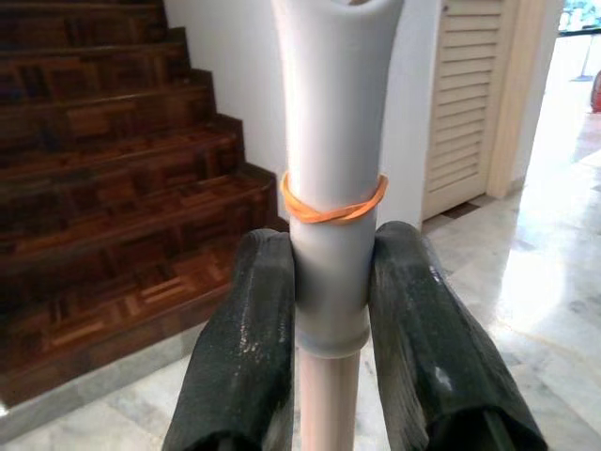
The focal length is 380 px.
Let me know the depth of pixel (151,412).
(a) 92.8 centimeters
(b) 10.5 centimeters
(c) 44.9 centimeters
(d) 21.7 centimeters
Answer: (a)
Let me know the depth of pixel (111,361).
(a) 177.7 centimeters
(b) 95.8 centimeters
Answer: (b)
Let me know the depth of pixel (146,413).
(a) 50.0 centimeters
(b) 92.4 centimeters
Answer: (b)
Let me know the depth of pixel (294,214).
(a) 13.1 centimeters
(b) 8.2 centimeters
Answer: (b)
